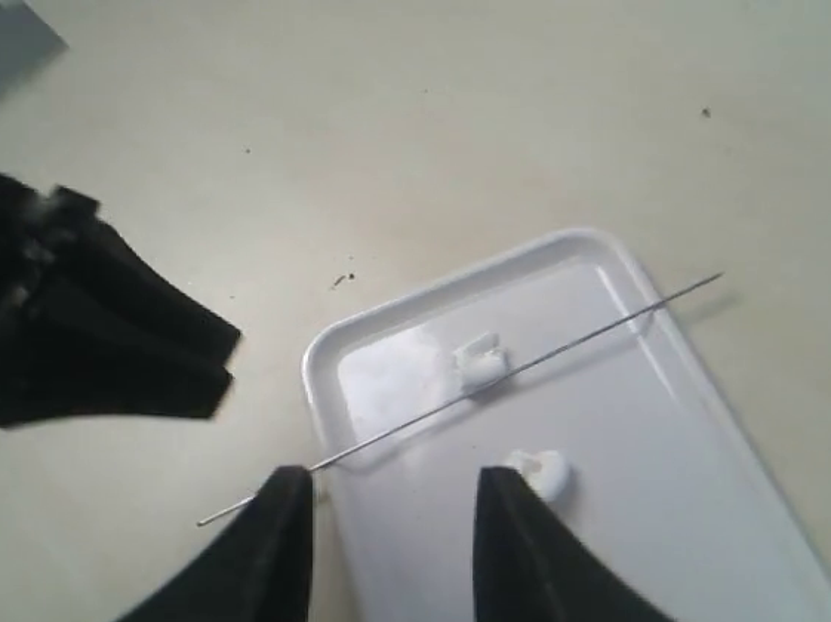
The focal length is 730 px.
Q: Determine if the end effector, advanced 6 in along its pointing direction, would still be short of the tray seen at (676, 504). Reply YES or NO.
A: YES.
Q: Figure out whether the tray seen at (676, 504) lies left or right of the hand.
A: Right, that's it.
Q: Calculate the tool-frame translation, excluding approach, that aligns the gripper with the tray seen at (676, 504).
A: It's 5.2 in right and 5.0 in down.
